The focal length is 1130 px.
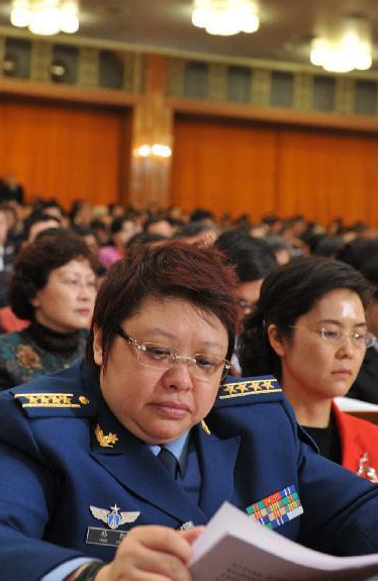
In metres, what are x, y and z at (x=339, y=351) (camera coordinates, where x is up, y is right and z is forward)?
(-0.16, 0.40, 3.01)

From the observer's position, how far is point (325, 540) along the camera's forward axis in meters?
2.07

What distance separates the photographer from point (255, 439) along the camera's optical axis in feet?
6.65

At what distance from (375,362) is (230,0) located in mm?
10545

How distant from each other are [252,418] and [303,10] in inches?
539

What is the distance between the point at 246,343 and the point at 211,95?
54.1ft

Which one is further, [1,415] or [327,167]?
[327,167]

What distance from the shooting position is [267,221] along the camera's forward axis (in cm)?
1629

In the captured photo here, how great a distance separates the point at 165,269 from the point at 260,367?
1322 mm

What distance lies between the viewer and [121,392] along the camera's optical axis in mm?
1890

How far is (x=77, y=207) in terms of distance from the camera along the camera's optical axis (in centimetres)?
1496

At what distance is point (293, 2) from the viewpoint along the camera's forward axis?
14.6 metres

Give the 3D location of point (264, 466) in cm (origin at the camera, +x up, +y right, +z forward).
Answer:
(-31, 13, 202)

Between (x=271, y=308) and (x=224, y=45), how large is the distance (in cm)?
1571

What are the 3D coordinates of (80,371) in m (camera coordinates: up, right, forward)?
(-0.15, -0.20, 2.04)

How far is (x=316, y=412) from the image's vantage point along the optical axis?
3.03m

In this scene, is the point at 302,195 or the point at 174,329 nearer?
the point at 174,329

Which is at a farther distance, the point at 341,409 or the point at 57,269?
the point at 57,269

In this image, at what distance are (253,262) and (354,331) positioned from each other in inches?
61.8

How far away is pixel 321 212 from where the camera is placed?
70.6ft

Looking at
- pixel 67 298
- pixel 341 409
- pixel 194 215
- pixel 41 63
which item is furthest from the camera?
pixel 41 63

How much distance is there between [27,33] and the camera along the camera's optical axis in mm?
17635

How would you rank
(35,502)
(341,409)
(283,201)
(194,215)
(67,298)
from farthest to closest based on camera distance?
(283,201), (194,215), (67,298), (341,409), (35,502)
